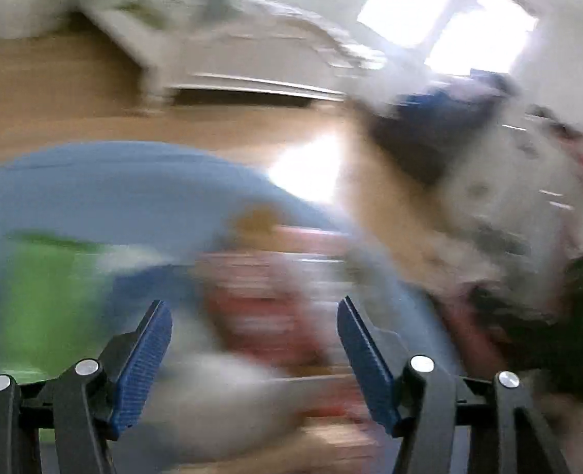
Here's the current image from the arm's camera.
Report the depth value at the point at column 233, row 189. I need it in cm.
33.2 cm
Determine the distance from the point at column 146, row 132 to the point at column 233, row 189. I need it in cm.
118.4 cm
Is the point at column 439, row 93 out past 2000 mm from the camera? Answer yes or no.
yes
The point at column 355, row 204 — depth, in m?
1.773 m
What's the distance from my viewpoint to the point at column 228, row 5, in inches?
44.4 in
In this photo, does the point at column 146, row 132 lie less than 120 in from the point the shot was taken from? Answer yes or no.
yes
